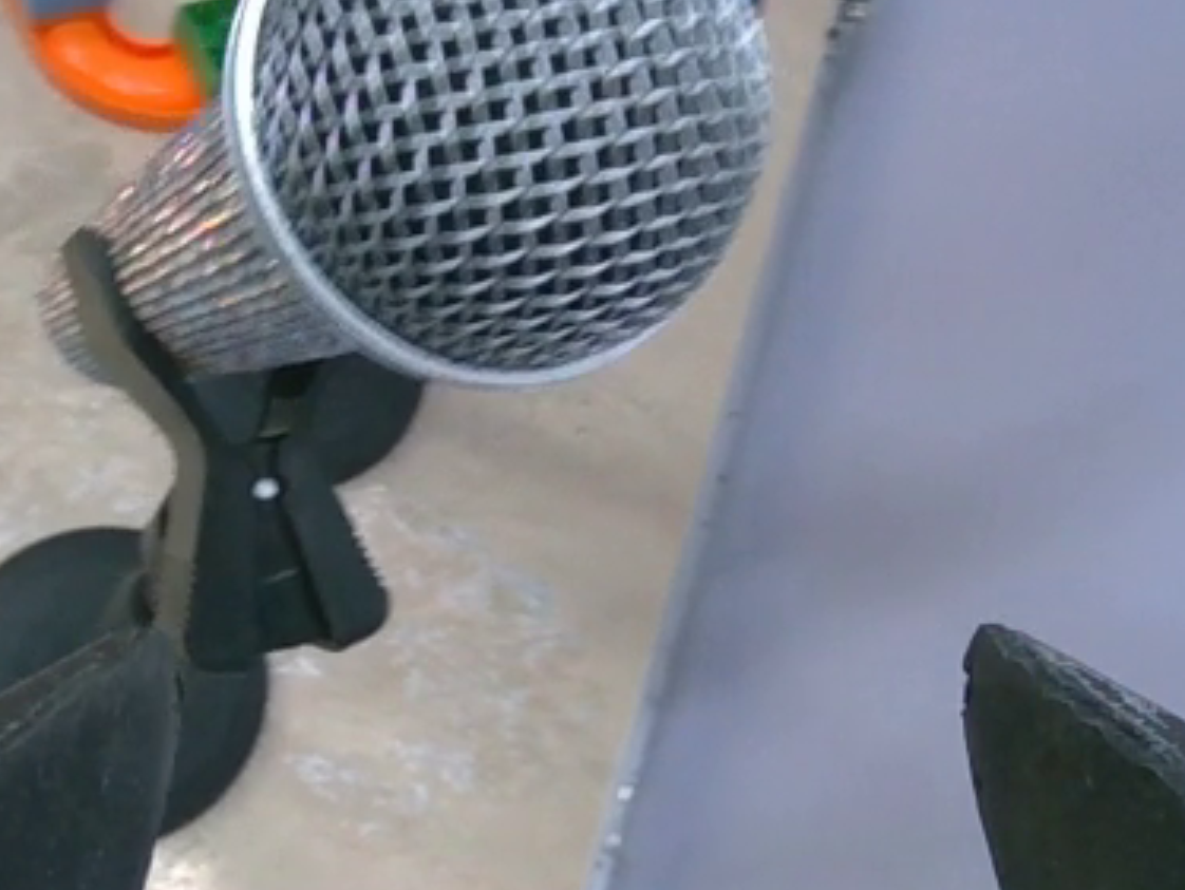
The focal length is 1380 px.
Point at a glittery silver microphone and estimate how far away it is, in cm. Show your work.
Location: (448, 197)
Endpoints: (241, 10), (688, 299)
Size in pixels = sqrt((688 - 241)^2 + (299 - 10)^2) = 532 px
Real size ≈ 5.1 cm
Depth = focal length * real size / size in pixels = 1380 * 5.1 / 532 = 13.2 cm
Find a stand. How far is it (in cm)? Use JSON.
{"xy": [251, 578], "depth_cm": 23.5}
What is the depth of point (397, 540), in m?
0.54
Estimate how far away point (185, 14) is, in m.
0.51
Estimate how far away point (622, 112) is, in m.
0.12
